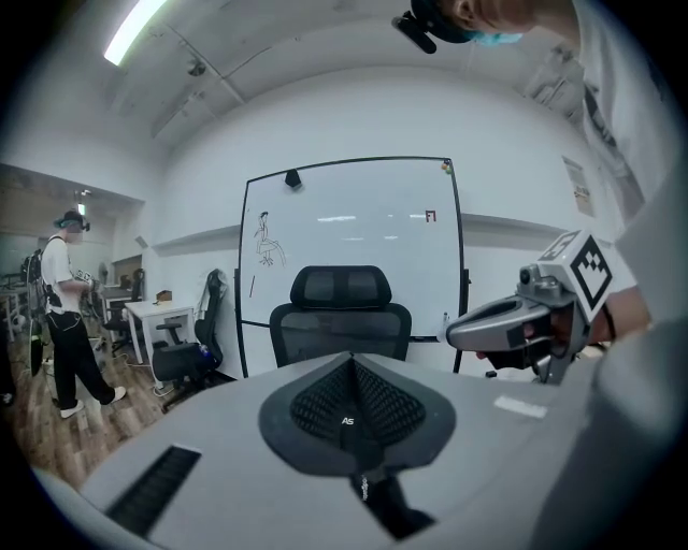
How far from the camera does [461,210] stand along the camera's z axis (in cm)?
77.0

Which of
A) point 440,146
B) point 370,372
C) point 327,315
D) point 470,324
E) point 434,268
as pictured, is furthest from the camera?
point 440,146

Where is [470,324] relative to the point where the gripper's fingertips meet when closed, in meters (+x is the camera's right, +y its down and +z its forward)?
(0.125, 0.001, 0.034)

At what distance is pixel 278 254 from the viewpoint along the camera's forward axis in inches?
32.52

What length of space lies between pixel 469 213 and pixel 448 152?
0.425m

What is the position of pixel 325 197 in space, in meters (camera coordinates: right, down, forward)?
(-0.104, -0.391, 0.777)

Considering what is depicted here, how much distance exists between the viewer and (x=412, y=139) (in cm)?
81.6

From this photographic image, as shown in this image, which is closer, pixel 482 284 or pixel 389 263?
pixel 389 263

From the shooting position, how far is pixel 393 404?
6.5 cm

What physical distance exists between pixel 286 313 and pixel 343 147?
1.041 metres

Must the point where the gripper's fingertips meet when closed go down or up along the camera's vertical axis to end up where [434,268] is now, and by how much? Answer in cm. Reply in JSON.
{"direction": "up", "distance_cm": 7.9}

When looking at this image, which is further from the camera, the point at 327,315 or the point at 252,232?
the point at 252,232

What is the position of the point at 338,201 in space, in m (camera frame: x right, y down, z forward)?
(-0.038, -0.359, 0.763)

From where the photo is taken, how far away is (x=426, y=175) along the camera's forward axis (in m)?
0.680

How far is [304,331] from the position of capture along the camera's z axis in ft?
1.924

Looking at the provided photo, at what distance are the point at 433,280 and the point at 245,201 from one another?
45.68 inches

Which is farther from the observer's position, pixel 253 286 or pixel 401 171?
pixel 253 286

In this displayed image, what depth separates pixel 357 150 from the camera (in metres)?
0.881

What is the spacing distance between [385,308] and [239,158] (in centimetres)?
164.6

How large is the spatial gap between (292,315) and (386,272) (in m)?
0.435

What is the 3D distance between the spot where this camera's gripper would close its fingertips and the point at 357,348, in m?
0.538

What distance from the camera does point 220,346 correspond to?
1252 millimetres

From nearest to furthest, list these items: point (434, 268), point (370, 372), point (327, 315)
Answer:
point (370, 372)
point (327, 315)
point (434, 268)

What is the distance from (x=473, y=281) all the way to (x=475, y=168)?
0.724 metres

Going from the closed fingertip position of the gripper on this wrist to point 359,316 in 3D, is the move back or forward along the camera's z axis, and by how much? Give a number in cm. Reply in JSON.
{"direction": "forward", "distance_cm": 49.3}

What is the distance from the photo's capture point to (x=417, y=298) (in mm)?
686

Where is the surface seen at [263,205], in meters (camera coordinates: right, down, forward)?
(-0.480, -0.401, 0.854)
